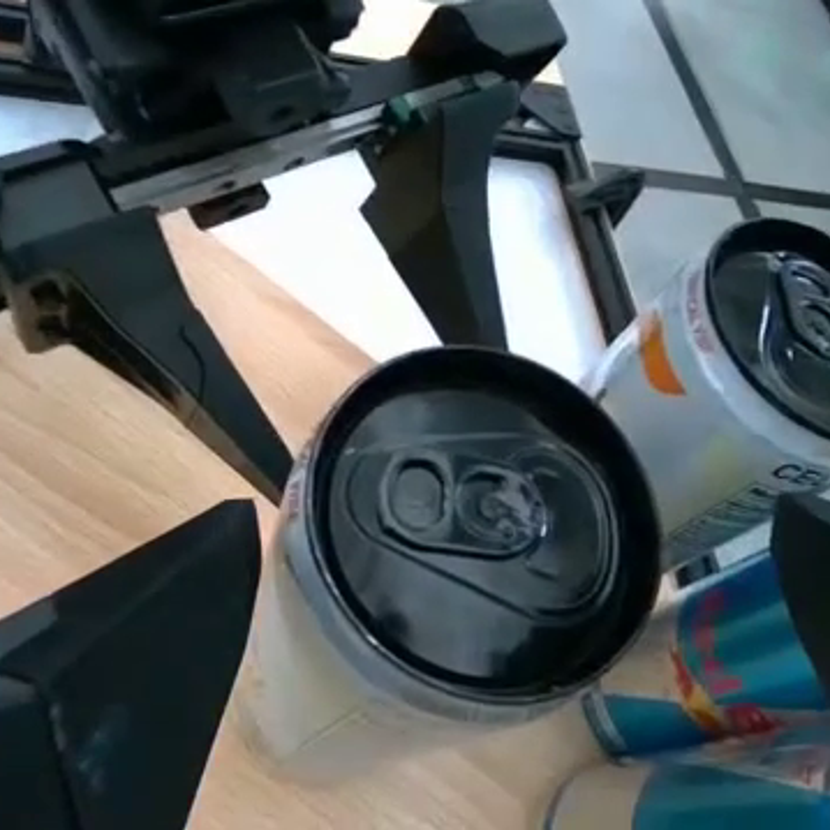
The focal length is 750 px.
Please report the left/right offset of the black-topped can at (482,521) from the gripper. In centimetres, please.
0.5 cm to the left
